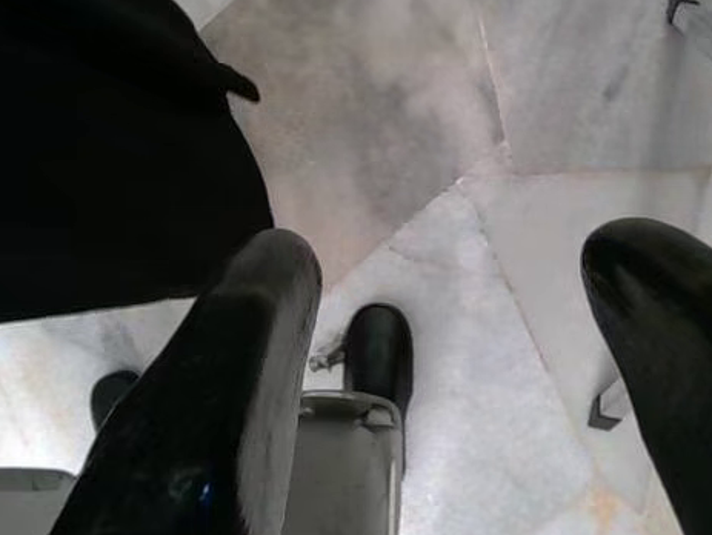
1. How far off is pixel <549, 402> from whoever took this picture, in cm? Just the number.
63.3
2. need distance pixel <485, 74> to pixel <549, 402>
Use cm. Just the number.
33.6
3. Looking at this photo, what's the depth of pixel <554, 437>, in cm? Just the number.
63.8
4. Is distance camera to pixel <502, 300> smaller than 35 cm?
no
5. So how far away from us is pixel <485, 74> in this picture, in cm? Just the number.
60.5
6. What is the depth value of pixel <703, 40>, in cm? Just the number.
54.3
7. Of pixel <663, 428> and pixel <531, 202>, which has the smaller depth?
pixel <663, 428>
